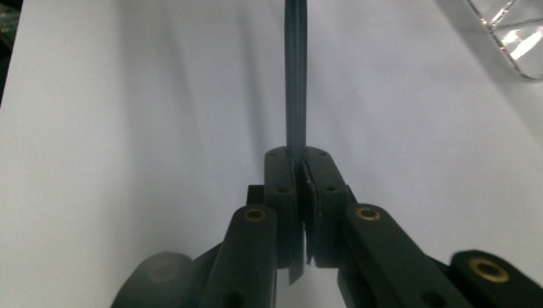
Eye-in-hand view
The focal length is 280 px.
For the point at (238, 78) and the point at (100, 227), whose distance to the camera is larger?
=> point at (238, 78)
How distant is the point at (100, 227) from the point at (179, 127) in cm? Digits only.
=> 6.3
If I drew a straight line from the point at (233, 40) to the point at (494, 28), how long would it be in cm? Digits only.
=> 16.5
